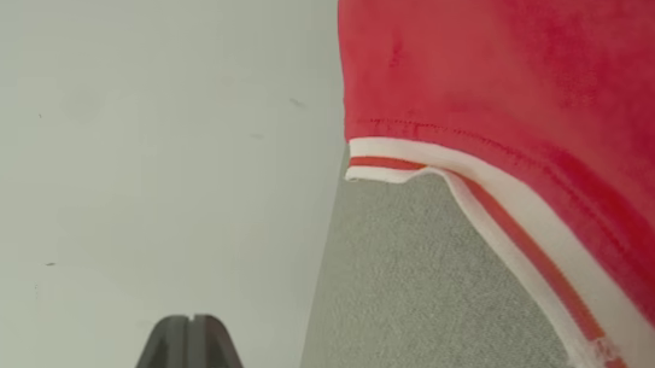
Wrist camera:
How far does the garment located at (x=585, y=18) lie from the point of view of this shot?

Around 13cm.

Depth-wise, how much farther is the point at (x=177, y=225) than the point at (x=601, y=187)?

Around 46cm.

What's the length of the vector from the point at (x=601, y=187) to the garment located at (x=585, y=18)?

Around 3cm.

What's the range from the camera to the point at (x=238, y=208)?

Around 60cm.

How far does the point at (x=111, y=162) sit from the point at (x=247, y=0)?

Around 19cm.

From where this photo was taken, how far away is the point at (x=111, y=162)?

Around 55cm.

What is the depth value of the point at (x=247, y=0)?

Around 52cm.

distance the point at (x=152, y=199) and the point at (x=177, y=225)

Around 4cm.

